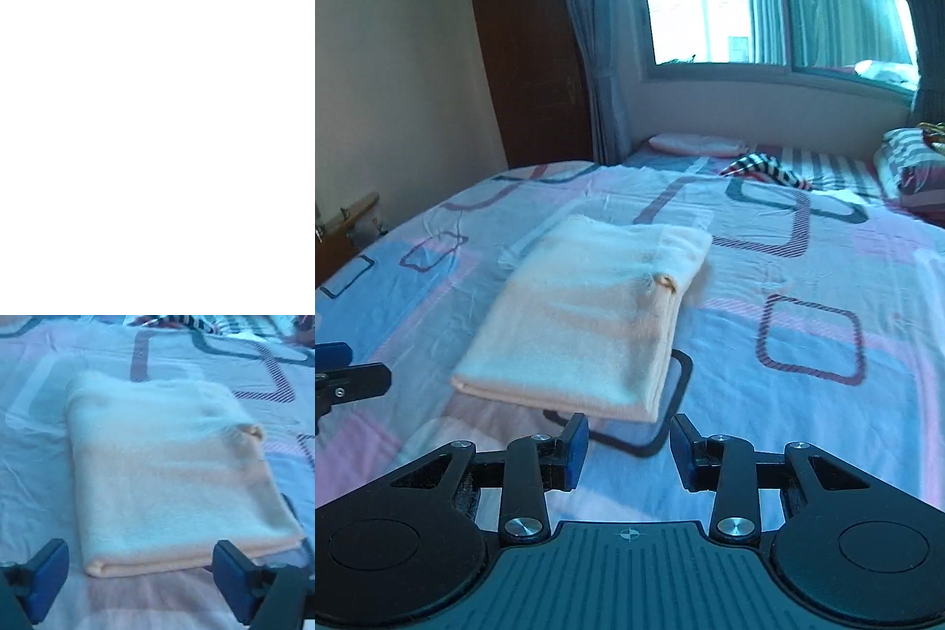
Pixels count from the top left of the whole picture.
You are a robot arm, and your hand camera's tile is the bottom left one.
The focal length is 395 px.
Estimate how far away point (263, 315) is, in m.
1.920
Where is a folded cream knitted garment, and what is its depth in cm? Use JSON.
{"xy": [168, 474], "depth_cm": 36.0}
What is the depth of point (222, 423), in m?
0.416
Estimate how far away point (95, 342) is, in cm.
68.9
